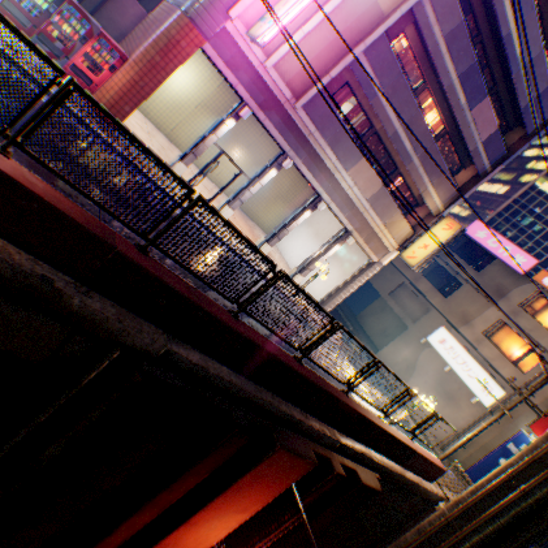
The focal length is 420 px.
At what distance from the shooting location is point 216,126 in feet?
53.1

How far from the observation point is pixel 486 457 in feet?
80.0

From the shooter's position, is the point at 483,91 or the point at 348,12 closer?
the point at 348,12

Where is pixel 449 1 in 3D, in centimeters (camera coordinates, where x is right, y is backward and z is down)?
(694, -1574, -1071)

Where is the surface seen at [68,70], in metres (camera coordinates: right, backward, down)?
(-6.82, -13.97, -6.80)

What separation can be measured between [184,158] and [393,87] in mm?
9213

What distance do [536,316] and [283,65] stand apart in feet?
75.2

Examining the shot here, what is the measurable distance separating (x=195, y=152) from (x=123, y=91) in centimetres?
329

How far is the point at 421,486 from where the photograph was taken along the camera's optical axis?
14452 millimetres

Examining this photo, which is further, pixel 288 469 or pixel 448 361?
pixel 448 361

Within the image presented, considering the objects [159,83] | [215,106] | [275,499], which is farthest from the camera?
[215,106]

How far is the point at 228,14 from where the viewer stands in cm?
1377

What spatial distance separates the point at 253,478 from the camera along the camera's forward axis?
9024 mm

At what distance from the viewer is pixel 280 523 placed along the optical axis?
10741 mm

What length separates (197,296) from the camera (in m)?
7.30

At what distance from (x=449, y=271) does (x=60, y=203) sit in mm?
30688

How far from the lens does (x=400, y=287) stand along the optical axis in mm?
33868

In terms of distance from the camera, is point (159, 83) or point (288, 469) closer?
point (288, 469)

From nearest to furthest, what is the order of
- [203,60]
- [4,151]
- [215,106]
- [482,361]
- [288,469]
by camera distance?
[4,151] → [288,469] → [203,60] → [215,106] → [482,361]

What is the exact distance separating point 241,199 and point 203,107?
7702 mm

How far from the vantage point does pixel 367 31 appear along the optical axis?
15.6 m

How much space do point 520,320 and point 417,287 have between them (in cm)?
784

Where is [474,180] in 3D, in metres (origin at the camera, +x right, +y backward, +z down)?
(10.87, -21.89, -5.09)
